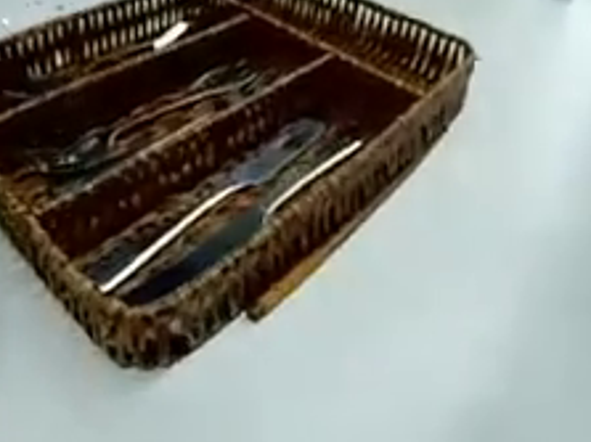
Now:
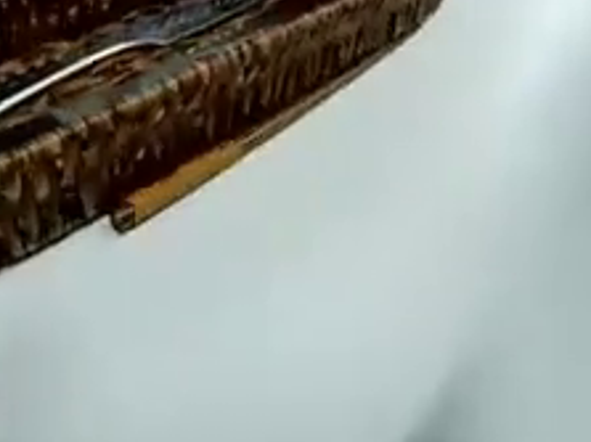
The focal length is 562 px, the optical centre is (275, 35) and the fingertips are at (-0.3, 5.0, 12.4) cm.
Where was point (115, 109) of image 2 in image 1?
[247, 246]
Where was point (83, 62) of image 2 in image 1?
[202, 207]
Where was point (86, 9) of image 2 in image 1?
[196, 166]
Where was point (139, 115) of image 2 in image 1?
[261, 246]
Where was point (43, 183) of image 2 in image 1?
[209, 298]
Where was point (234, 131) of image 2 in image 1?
[321, 241]
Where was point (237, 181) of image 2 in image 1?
[329, 277]
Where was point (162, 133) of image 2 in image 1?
[276, 254]
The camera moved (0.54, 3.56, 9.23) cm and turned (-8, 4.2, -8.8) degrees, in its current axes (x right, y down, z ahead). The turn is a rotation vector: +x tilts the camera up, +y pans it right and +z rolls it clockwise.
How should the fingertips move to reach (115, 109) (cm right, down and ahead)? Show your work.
Match in image 1: (247, 246)
Lens distortion: small
Corrected for the turn = (247, 246) rotated by (8, -4.2, 8.8) degrees = (182, 152)
Parallax in x = 182 - 115 = 67 px
Pixels from centre = 182 - 275 = -93 px
Depth = (focal length * move right - pixels from centre * move ahead) / parallax = (562 * 0.54 - (-93) * 9.23) / 67 = (303.48 - (-858.39)) / 67 = 1161.87 / 67 = 17.3 cm
Right of the camera: about -5.1 cm
Down from the camera: about 2.4 cm
Offset = (right, down, depth) - fingertips = (-5.1, 2.4, 17.3) - (-0.3, 5.0, 12.4) = (-4.8, -2.6, 4.9) cm
Would the fingertips close on that exact spot? no
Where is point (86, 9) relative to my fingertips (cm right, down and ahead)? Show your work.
Match in image 1: (196, 166)
Lens distortion: too large to triangulate
Estimated depth: about 24.8 cm
Right of the camera: about -8.7 cm
Down from the camera: about -1.2 cm
Offset = (right, down, depth) - fingertips = (-8.7, -1.2, 24.8) - (-0.3, 5.0, 12.4) = (-8.4, -6.2, 12.4) cm
Would the fingertips close on that exact spot? no
